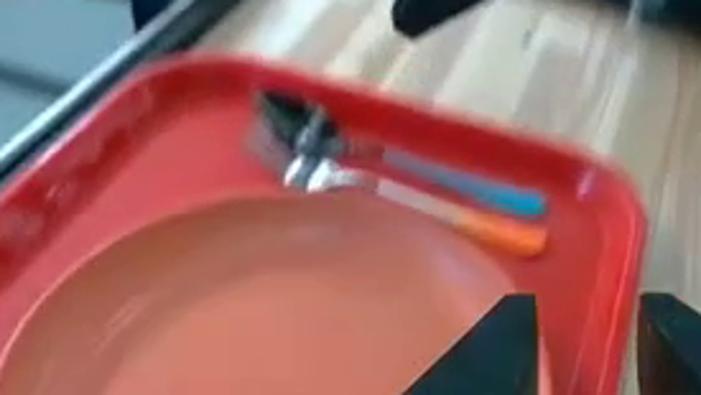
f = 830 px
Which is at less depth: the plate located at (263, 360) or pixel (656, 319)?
pixel (656, 319)
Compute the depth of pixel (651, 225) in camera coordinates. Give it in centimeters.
It's roughly 51.8 cm from the lens.
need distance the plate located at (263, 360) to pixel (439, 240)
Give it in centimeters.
Around 11.1 cm.
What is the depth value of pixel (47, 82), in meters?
Its depth is about 2.117 m.
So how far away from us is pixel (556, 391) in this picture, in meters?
I'd say 0.424 m.
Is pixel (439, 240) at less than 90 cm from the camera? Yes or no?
Yes.
